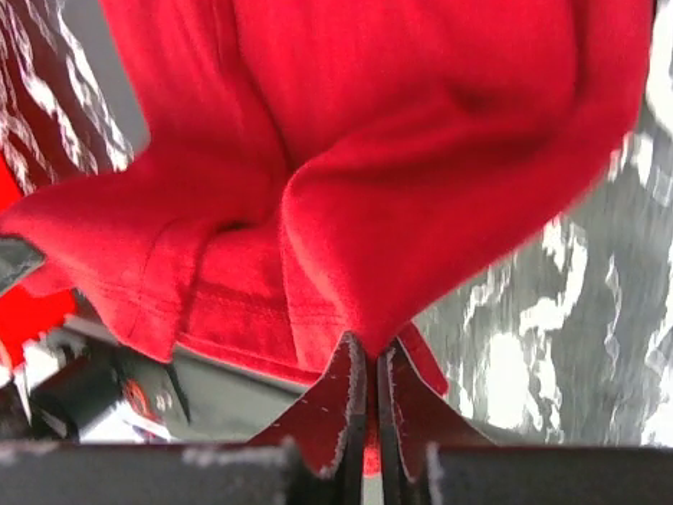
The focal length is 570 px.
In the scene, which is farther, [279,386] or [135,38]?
[279,386]

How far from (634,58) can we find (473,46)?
55 mm

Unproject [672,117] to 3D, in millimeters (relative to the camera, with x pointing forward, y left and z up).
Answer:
(186, -115, 47)

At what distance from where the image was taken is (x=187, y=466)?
0.03 meters

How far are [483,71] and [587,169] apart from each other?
0.05 m

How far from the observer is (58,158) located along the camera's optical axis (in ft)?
1.41

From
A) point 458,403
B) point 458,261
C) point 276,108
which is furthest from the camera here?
point 458,403

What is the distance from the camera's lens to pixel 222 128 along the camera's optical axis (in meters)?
0.29

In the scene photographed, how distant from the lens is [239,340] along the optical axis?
0.23 m

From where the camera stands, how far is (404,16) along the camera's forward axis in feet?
0.70

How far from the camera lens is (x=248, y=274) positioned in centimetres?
23.5

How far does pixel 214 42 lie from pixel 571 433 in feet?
0.85

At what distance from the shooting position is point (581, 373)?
0.841 ft

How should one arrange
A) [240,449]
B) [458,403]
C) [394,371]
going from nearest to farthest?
[240,449] < [394,371] < [458,403]

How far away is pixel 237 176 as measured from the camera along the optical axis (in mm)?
283

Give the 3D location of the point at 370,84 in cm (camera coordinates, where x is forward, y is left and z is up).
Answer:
(23.6, -1.4, 7.0)

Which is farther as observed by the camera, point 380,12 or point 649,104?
point 380,12

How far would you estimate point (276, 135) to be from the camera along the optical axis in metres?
0.28

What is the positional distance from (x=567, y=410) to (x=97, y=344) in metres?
0.43

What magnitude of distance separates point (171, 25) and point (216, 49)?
29 mm

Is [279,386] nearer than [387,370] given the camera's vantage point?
No

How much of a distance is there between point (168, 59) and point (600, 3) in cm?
20.4

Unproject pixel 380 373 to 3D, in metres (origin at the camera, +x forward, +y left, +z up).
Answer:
(0.112, -0.009, -0.024)
